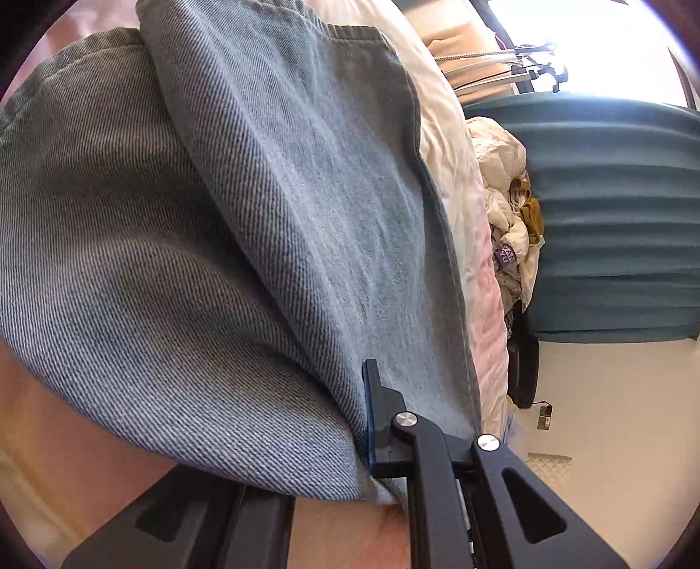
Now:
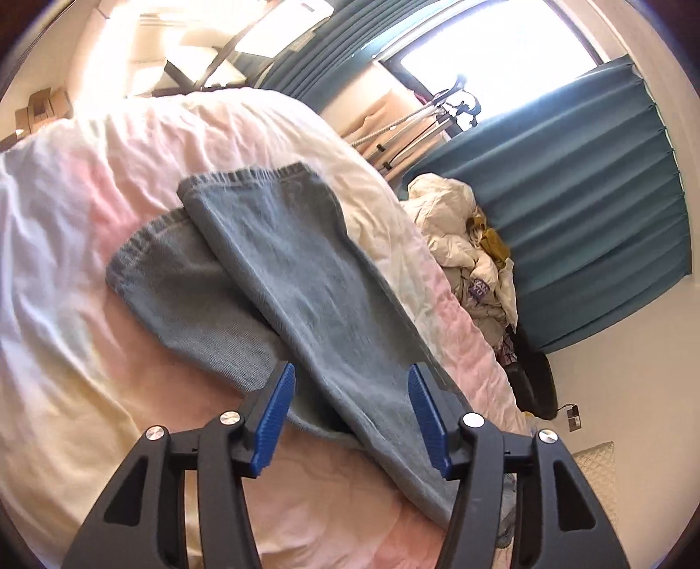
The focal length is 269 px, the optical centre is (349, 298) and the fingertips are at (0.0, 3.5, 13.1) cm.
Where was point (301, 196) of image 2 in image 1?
[364, 72]
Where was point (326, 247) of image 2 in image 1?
[386, 158]
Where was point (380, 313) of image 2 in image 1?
[431, 274]
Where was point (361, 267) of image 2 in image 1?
[426, 205]
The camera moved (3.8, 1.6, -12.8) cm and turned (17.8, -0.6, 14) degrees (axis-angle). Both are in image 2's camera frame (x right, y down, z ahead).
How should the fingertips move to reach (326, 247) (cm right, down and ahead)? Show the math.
Match in image 1: (386, 158)
Lens distortion: significant, but it mostly cancels in the depth
Corrected for the turn = (386, 158) rotated by (-17.8, 0.6, -14) degrees = (363, 247)
Disparity in x = 363 - 326 = 37 px
Pixels from centre = 363 - 349 = 14 px
Depth = (focal length * move right - pixels from centre * move ahead) / disparity = (269 * 3.8 - 14 * (-12.8)) / 37 = (1022.2 - (-179.2)) / 37 = 1201.4 / 37 = 32.5 cm
Right of the camera: about -2.8 cm
Down from the camera: about -6.3 cm
Offset = (right, down, depth) - fingertips = (-2.8, -6.3, 32.5) - (0.0, 3.5, 13.1) = (-2.8, -9.8, 19.4) cm
Would the fingertips close on that exact spot? no
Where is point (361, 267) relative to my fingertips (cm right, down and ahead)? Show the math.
Match in image 1: (426, 205)
Lens distortion: small
Corrected for the turn = (426, 205) rotated by (-17.8, 0.6, -14) degrees = (411, 276)
Disparity in x = 411 - 361 = 50 px
Pixels from centre = 411 - 349 = 62 px
Depth = (focal length * move right - pixels from centre * move ahead) / disparity = (269 * 3.8 - 62 * (-12.8)) / 50 = (1022.2 - (-793.6)) / 50 = 1815.8 / 50 = 36.3 cm
Right of the camera = (x - centre x) * depth / focal length = (361 - 349) * 36.3 / 269 = 1.6 cm
Down from the camera = (y - centre y) * depth / focal length = (267 - 298) * 36.3 / 269 = -4.2 cm
Offset = (right, down, depth) - fingertips = (1.6, -4.2, 36.3) - (0.0, 3.5, 13.1) = (1.6, -7.7, 23.2) cm
Would the fingertips close on that exact spot? no
